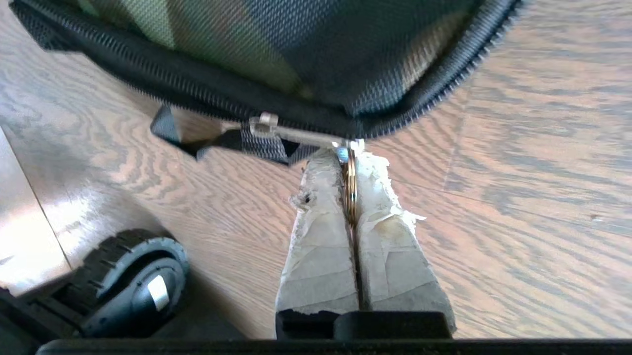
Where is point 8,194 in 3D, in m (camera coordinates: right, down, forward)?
(-0.682, 0.034, 0.693)

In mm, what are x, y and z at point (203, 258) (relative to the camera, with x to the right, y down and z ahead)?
(-168, 117, 466)

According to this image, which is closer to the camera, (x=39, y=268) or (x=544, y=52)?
(x=544, y=52)

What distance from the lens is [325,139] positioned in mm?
112

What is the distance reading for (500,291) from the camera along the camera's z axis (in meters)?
0.279

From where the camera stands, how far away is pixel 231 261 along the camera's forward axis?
0.440 m

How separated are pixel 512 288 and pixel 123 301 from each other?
16.37 inches

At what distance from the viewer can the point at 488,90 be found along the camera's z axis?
21.5 cm

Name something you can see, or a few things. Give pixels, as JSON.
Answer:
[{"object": "thin metal ring", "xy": [349, 189]}]

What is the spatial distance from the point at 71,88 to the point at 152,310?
0.316 meters

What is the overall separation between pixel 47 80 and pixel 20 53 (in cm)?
5.1

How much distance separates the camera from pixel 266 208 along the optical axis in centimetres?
36.0

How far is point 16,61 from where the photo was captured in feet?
1.479

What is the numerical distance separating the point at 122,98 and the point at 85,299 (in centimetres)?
23.8

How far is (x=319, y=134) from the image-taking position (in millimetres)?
111

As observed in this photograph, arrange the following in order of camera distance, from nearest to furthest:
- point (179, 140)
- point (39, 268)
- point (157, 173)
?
point (179, 140), point (157, 173), point (39, 268)

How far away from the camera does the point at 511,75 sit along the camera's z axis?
206mm

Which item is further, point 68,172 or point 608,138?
point 68,172
